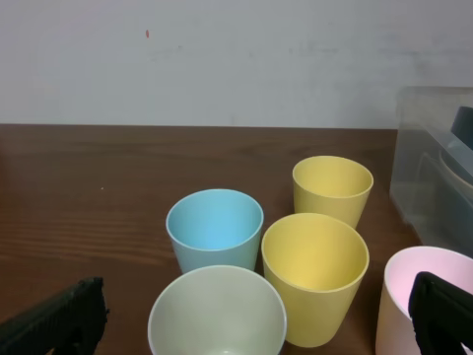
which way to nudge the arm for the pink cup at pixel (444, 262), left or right right
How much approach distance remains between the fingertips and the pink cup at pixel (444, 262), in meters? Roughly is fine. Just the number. 0.10
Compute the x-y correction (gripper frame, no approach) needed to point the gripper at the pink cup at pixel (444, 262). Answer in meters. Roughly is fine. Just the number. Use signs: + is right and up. 0.14, -0.08
